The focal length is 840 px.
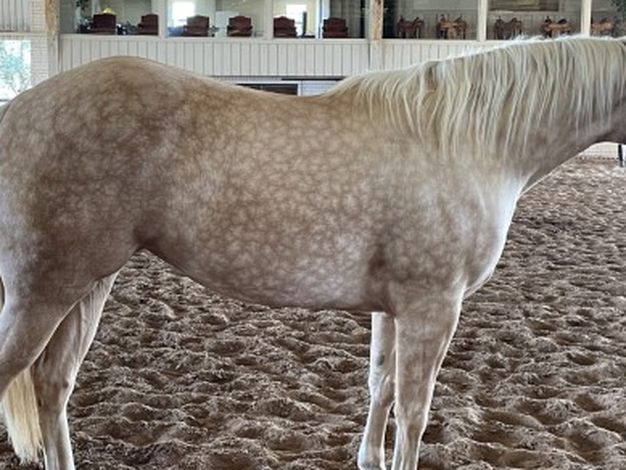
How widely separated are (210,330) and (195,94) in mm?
2630

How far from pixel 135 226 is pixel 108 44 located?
1515cm

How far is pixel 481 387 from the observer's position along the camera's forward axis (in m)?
3.92

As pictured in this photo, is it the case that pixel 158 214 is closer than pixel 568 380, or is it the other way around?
pixel 158 214

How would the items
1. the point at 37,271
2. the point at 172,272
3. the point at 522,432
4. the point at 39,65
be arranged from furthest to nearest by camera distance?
the point at 39,65
the point at 172,272
the point at 522,432
the point at 37,271

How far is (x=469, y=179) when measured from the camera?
8.00 feet

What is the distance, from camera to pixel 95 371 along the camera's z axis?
4.04m

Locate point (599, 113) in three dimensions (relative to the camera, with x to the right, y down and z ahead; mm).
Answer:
(886, -375, 2596)

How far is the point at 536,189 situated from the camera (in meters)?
11.8

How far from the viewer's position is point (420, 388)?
2.44 metres

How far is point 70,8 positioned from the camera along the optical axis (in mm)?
16663

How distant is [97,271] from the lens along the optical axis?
2.33 metres

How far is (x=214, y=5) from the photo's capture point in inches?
666

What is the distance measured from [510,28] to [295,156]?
15896 millimetres

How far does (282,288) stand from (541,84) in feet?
3.30

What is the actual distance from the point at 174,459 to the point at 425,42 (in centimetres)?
1491

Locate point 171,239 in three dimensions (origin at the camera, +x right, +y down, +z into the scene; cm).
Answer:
(-40, 1, 236)

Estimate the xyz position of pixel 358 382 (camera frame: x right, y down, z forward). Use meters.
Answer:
(0.22, 0.70, 3.98)

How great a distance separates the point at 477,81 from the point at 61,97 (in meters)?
1.21

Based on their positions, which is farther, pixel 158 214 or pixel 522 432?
pixel 522 432

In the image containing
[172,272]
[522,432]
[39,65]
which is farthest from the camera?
[39,65]

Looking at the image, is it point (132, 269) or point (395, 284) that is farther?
point (132, 269)

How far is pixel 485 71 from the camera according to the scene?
255 cm
